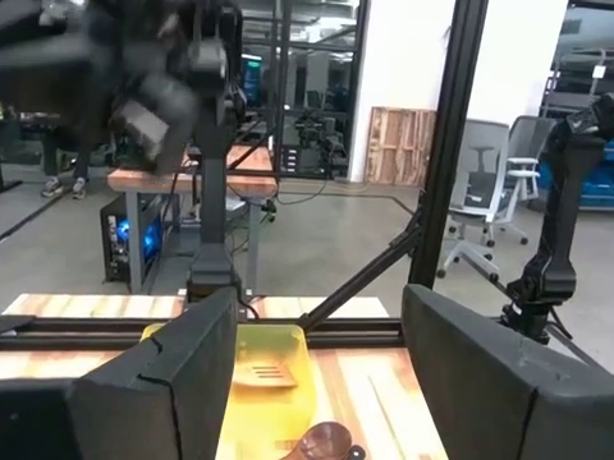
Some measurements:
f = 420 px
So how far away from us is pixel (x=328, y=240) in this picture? About 3577 mm.
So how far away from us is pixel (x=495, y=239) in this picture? About 3832 mm.
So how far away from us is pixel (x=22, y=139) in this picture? About 4107 mm.
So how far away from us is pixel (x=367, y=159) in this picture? About 5362 mm.
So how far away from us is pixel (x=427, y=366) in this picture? About 94 mm.
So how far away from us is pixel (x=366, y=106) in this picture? About 5130 mm.
